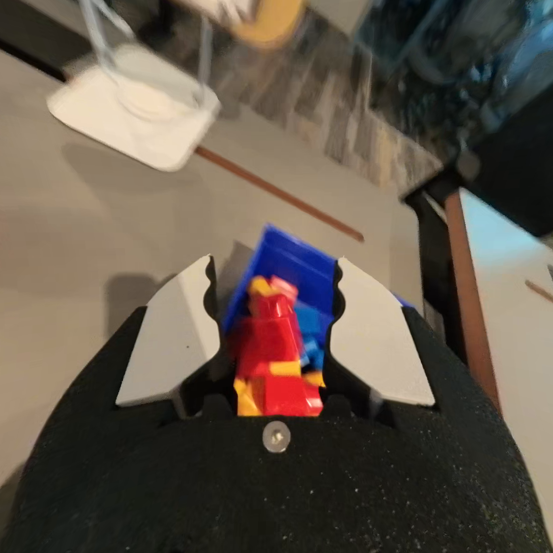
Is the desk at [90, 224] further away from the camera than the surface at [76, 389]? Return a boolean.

true

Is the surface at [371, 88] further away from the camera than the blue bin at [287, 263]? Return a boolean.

true

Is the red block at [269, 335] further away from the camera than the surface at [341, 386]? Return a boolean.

true

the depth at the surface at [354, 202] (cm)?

roughly 49.1 centimetres

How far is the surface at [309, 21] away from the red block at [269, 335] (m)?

roughly 3.542 metres

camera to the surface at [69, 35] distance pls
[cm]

roughly 36.3 centimetres

